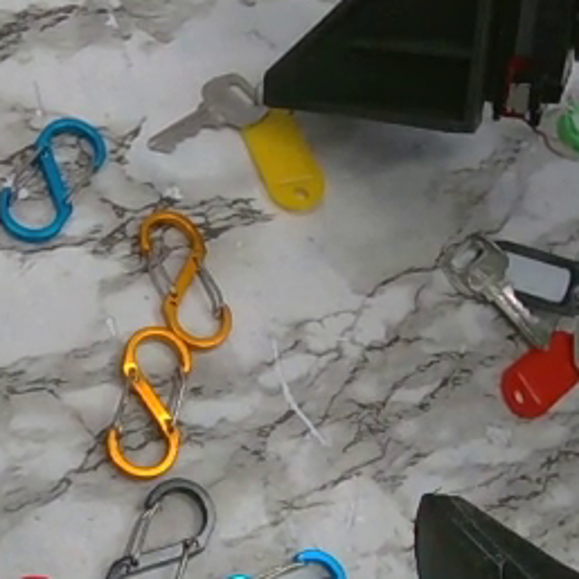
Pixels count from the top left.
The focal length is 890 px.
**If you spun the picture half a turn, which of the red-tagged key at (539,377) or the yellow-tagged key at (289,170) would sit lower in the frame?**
the yellow-tagged key

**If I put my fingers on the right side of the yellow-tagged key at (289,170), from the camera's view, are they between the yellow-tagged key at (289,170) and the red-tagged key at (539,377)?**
yes

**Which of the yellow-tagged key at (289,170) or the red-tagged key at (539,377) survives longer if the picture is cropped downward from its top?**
the red-tagged key

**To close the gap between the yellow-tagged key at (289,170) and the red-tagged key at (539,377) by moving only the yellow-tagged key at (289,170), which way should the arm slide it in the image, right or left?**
right

